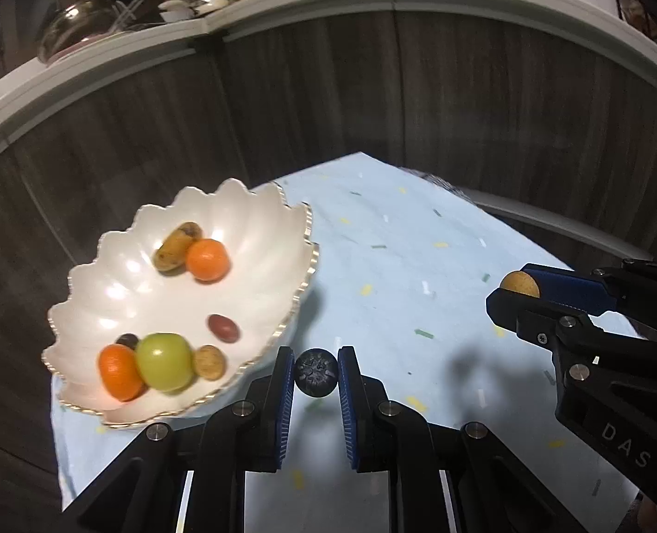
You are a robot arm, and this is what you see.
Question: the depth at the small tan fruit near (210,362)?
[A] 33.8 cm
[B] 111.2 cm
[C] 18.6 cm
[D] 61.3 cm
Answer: [C] 18.6 cm

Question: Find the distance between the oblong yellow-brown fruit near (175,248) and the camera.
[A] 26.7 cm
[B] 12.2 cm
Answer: [A] 26.7 cm

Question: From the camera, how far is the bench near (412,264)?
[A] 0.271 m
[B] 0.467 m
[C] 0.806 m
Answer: [A] 0.271 m

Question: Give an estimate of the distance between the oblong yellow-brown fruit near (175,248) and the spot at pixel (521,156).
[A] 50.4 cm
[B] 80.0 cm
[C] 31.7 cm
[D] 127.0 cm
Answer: [A] 50.4 cm

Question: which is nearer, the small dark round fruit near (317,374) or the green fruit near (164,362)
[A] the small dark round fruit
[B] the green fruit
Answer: [A] the small dark round fruit

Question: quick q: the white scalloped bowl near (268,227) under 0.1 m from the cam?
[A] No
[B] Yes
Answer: [A] No

